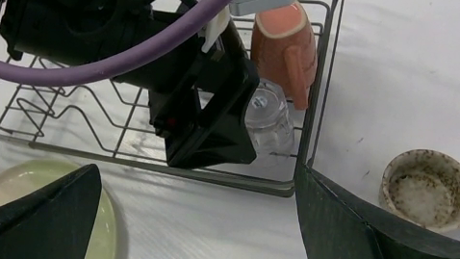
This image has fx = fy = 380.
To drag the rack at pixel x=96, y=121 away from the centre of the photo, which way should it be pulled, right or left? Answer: Left
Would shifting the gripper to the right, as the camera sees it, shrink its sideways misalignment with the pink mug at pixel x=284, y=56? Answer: Yes
